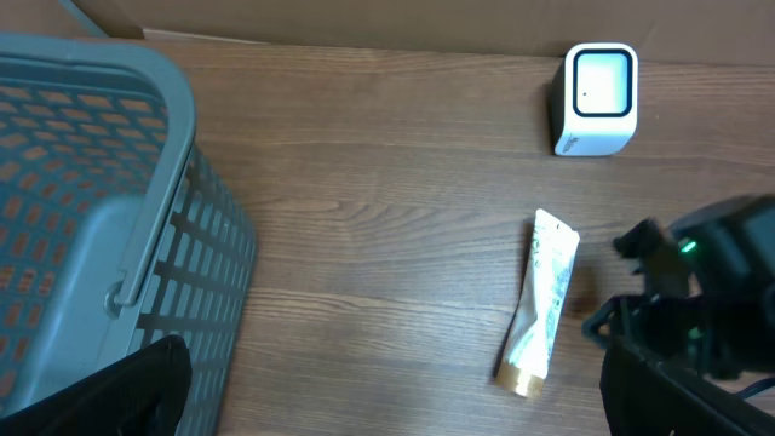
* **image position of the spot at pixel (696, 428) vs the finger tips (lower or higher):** lower
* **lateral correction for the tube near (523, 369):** right 15.0 centimeters
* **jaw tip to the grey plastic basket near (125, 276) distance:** 20.5 centimeters
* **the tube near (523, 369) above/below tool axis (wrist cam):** down 27.1 centimeters
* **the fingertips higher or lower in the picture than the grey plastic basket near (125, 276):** lower
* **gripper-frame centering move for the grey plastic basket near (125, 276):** left 15.5 centimeters and down 5.9 centimeters
